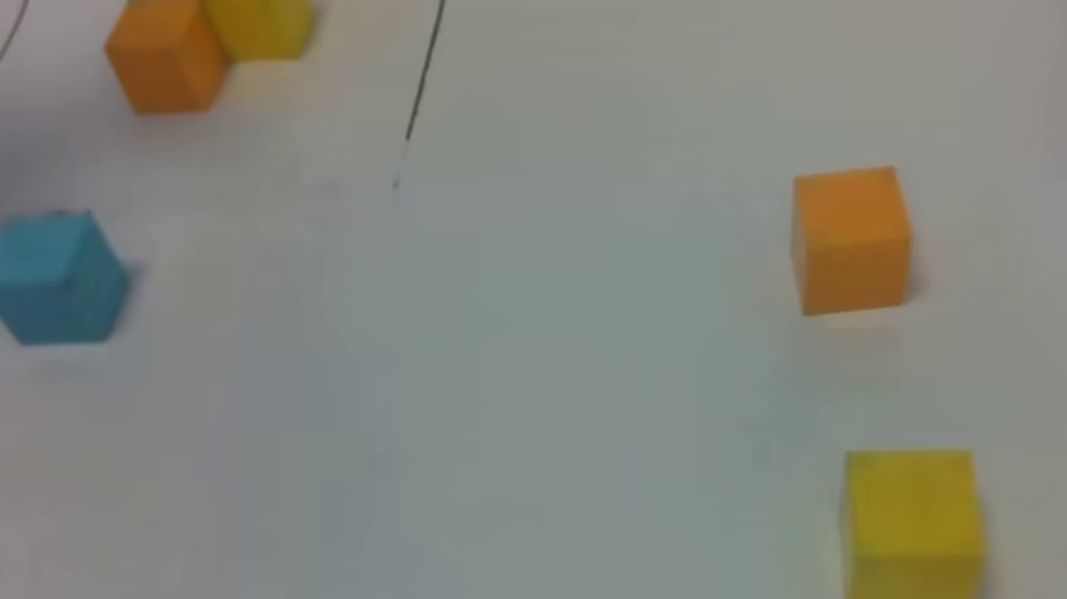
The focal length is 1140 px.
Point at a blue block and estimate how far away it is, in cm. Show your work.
Pixel: (64, 286)
Edges: (64, 213), (64, 342)
Size in pixels = 342 - 213 = 129 px
Real size: about 5.0 cm
Depth = focal length * real size / size in pixels = 1140 * 5.0 / 129 = 44.2 cm
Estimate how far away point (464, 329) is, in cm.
45.2
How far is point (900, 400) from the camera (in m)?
0.418
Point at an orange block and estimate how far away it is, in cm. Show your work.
Pixel: (853, 239)
Edges: (844, 173), (860, 308)
Size in pixels = sqrt((860 - 844)^2 + (308 - 173)^2) = 136 px
Real size: about 5.1 cm
Depth = focal length * real size / size in pixels = 1140 * 5.1 / 136 = 42.8 cm
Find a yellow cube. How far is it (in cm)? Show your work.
Pixel: (912, 507)
Edges: (844, 531), (983, 531)
Size in pixels = 983 - 844 = 139 px
Real size: about 4.0 cm
Depth = focal length * real size / size in pixels = 1140 * 4.0 / 139 = 32.8 cm
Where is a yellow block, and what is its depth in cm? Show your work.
Pixel: (256, 29)
Edges: (216, 30), (310, 30)
Size in pixels = 310 - 216 = 94 px
Real size: about 4.5 cm
Depth = focal length * real size / size in pixels = 1140 * 4.5 / 94 = 54.6 cm
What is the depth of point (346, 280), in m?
0.472
